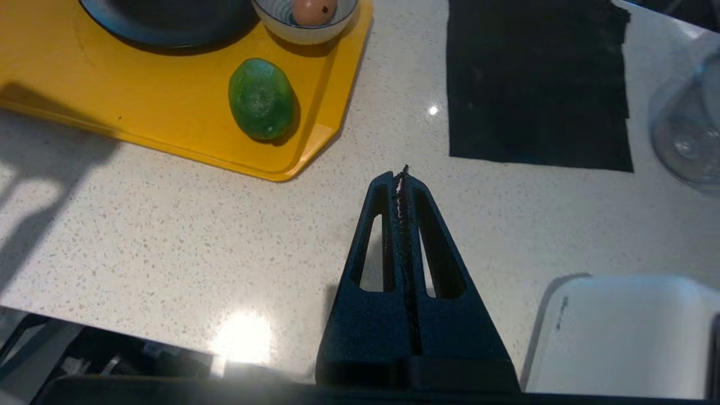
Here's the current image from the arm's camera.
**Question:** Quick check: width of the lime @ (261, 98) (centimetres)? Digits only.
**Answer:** 6.3

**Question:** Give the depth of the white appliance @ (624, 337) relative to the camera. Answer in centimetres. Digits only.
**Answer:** 26.3

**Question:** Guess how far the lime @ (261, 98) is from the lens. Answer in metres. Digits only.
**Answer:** 0.334

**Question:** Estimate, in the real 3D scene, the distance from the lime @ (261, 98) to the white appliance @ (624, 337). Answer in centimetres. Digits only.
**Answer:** 35.3

